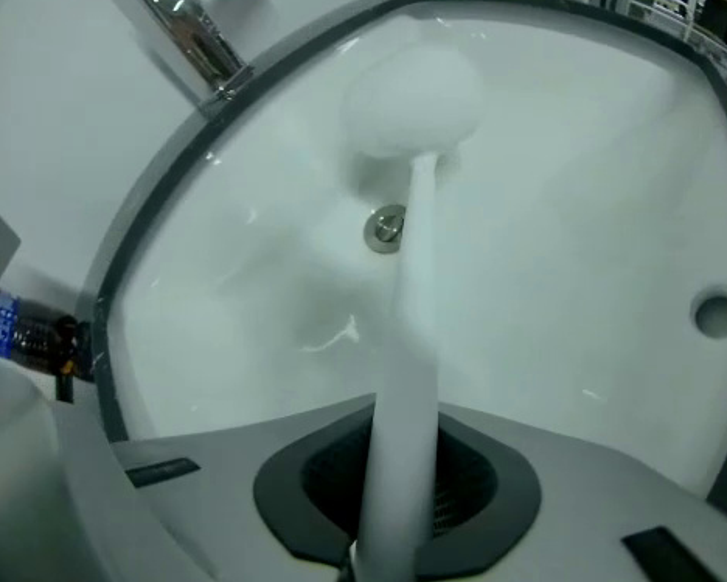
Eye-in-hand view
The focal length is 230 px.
the spot at pixel (359, 472) z distance from camera: 8cm
depth of the spot at pixel (435, 439): 8cm
distance from the spot at pixel (218, 95) to the spot at pixel (435, 439): 36cm
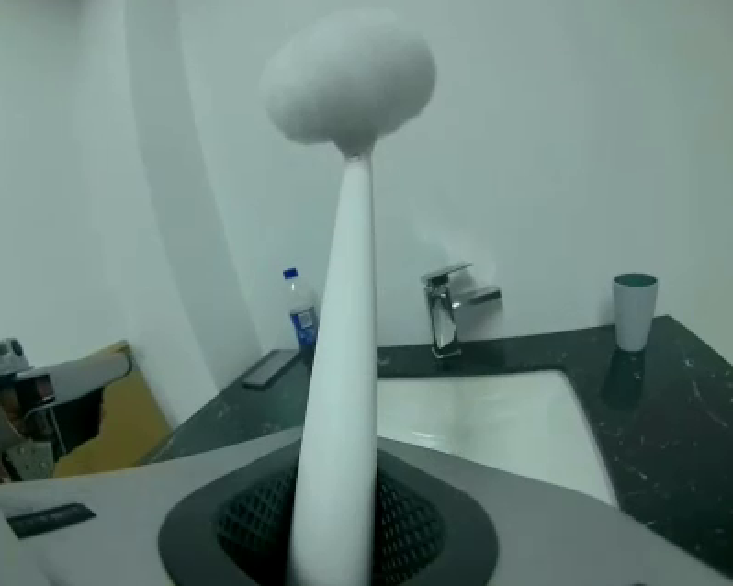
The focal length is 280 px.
the spot at pixel (575, 342) z distance from camera: 55cm
depth of the spot at pixel (171, 197): 59cm
distance from the spot at pixel (173, 204) to the spot at pixel (575, 342): 102cm
